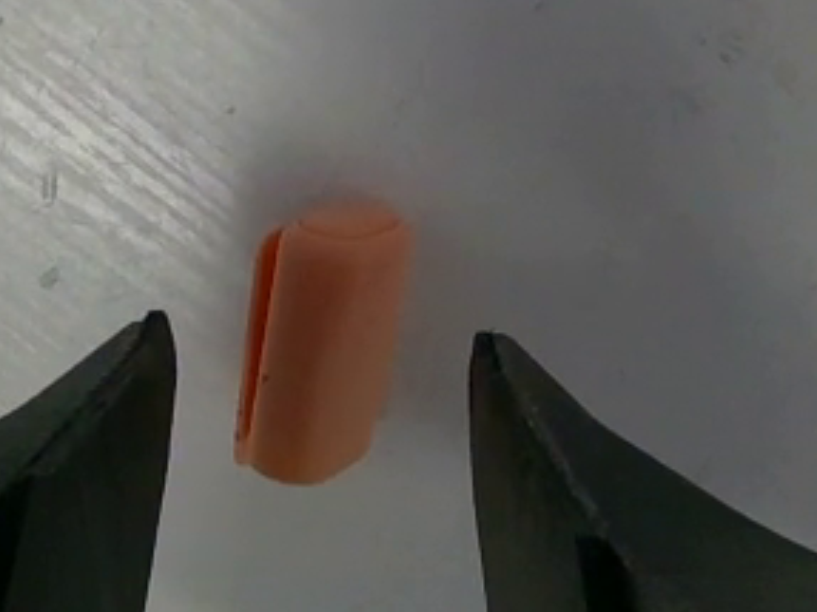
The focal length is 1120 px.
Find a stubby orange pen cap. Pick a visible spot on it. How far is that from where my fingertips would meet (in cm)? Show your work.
Where the fingertips would meet: pixel (321, 353), depth ≈ 14.9 cm
Stubby orange pen cap: pixel (328, 268), depth ≈ 15.9 cm
Ahead = object depth − fingertip depth = 15.9 − 14.9 = 1.0 cm
Right of the fingertips ≈ 0.1 cm
Down from the fingertips ≈ -1.1 cm
Straight-line distance = √(ahead² + right² + down²) = √(1.0² + 0.1² + (-1.1)²) = 1.5 cm
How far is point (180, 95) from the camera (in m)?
0.17
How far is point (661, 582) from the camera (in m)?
0.07
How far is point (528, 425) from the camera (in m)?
0.11
